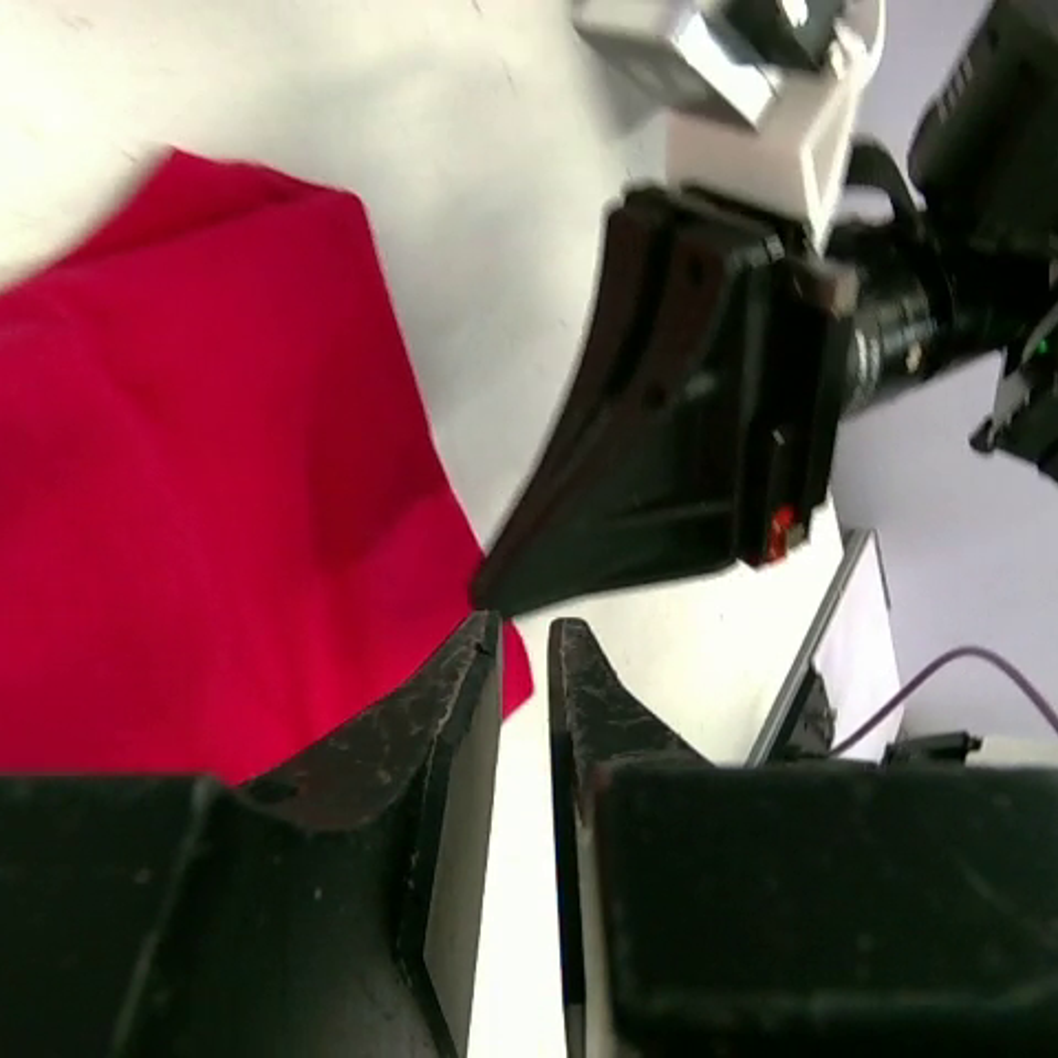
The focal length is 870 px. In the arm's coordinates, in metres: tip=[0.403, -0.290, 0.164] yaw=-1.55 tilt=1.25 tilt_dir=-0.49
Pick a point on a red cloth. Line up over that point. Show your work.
Red cloth: pixel (168, 530)
Going straight down, the gripper lands at: (119, 628)
Gap right in the picture ≈ 0.012 m
Gap up in the picture ≈ 0.027 m
Picture right, in the arm's axes = (cos(yaw), sin(yaw)) = (cos(-1.55), sin(-1.55)) = (0.021, -1.000)
Picture up, in the arm's axes = (-sin(yaw), cos(yaw)) = (1.000, 0.021)
Move = gap right × picture right + gap up × picture up = 0.012 × (0.021, -1.000) + 0.027 × (1.000, 0.021) = (0.027, -0.011) m
Target = tip + move = (0.403, -0.290) + (0.027, -0.011) = (0.430, -0.301) m
Distance to move = √(0.027² + (-0.011)²) = 0.029 m
Lined up already (within 0.02 m)? 0.029 ≥ 0.02, so no
